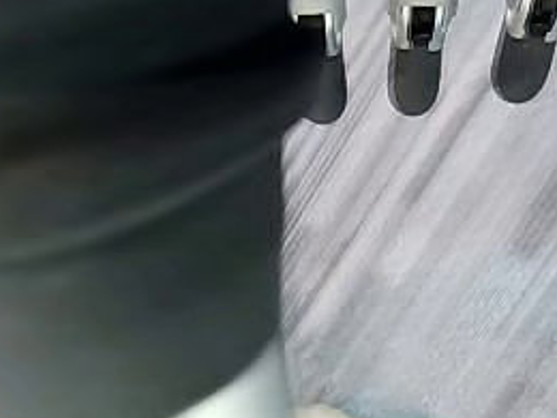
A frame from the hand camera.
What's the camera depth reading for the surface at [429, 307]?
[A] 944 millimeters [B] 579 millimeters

B

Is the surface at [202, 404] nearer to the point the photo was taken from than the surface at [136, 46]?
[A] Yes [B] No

B

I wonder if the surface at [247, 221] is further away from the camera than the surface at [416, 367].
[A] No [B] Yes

A

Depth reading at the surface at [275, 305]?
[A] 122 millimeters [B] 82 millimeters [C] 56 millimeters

B

